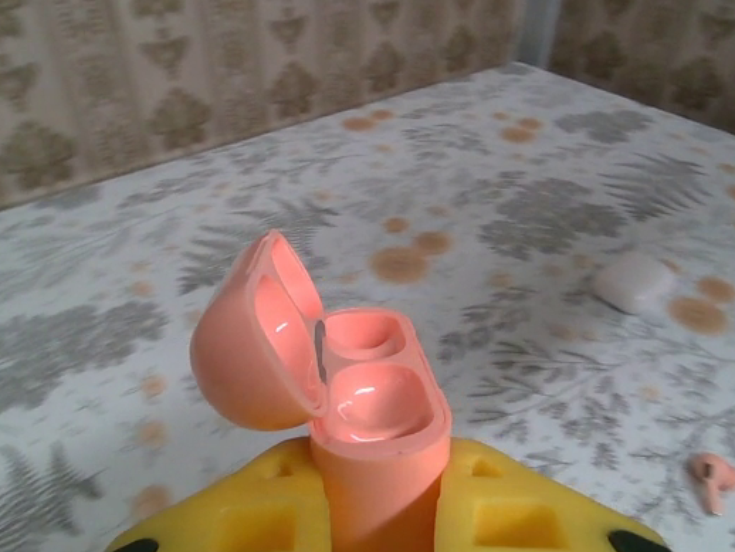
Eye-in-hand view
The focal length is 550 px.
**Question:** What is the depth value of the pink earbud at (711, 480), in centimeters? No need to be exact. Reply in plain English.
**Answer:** The distance between the lens and the pink earbud at (711, 480) is 28 cm.

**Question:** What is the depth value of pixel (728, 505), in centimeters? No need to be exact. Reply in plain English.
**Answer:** The distance between the lens and pixel (728, 505) is 28 cm.

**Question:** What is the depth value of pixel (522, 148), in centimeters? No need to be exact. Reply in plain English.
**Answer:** The distance between the lens and pixel (522, 148) is 60 cm.

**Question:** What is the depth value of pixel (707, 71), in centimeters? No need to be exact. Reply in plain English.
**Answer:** The distance between the lens and pixel (707, 71) is 69 cm.

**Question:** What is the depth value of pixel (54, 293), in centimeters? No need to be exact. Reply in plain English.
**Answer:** The distance between the lens and pixel (54, 293) is 40 cm.

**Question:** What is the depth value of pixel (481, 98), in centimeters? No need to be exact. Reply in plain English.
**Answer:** The distance between the lens and pixel (481, 98) is 72 cm.

